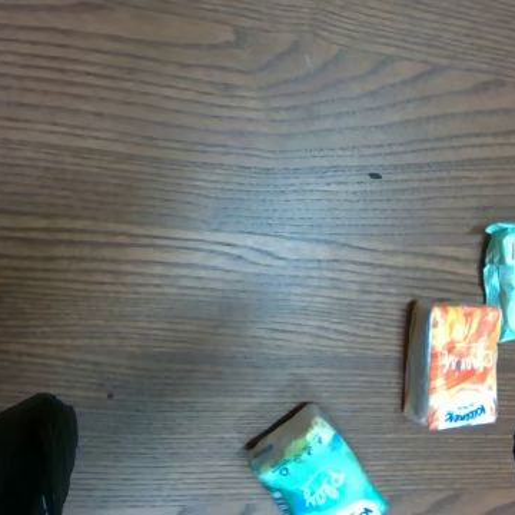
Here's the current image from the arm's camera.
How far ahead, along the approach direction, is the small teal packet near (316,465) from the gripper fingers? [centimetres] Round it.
roughly 11 cm

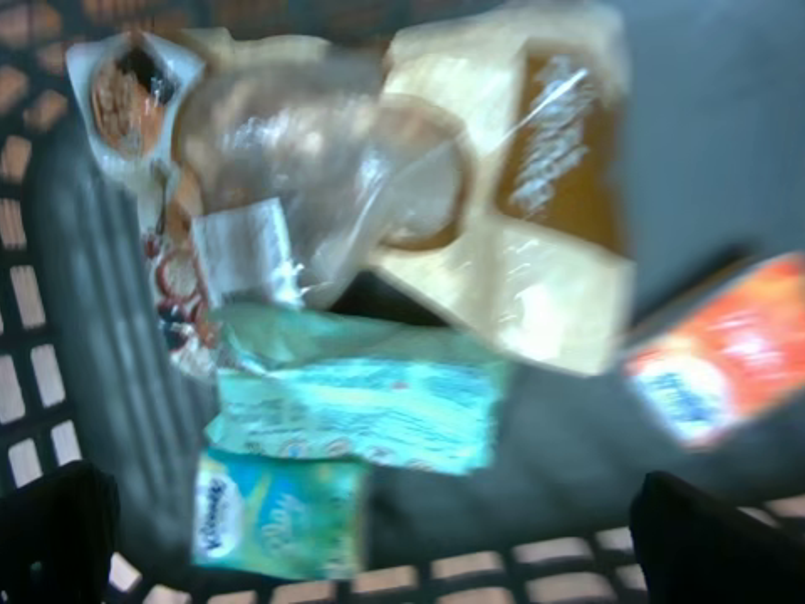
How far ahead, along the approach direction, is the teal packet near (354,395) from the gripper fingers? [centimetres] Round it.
roughly 12 cm

